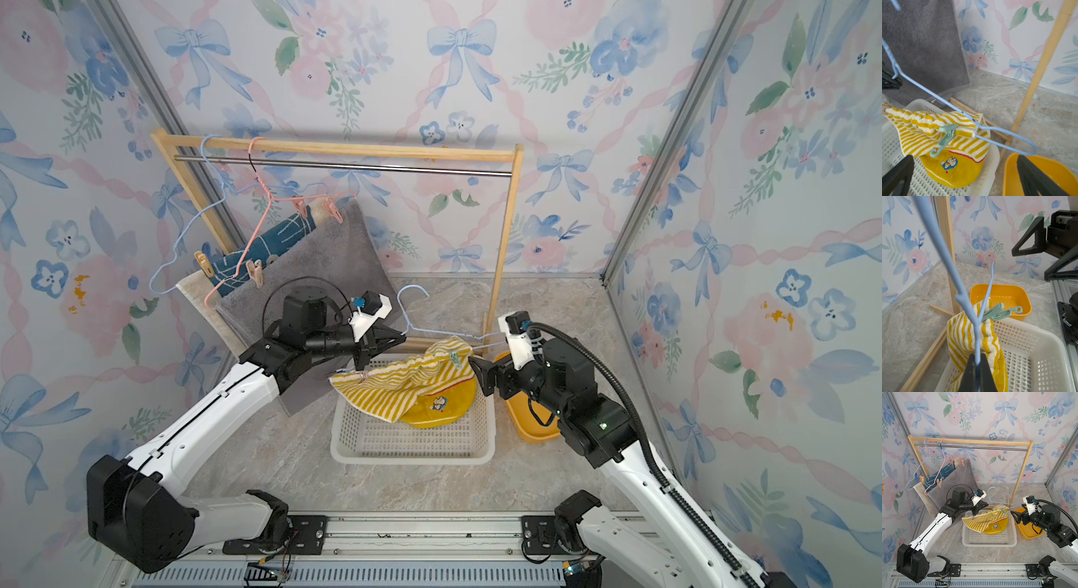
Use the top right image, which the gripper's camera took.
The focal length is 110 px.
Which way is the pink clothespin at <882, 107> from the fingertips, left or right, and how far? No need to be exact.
Roughly 20 centimeters left for the pink clothespin at <882, 107>.
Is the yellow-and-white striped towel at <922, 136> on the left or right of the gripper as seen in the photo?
My answer: left.
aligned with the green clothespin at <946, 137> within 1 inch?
no
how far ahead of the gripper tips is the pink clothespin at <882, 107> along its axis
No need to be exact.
That'd be 16 centimeters.
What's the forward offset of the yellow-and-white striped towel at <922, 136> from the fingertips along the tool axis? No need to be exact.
Roughly 10 centimeters.
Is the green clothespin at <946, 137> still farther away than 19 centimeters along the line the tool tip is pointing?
no
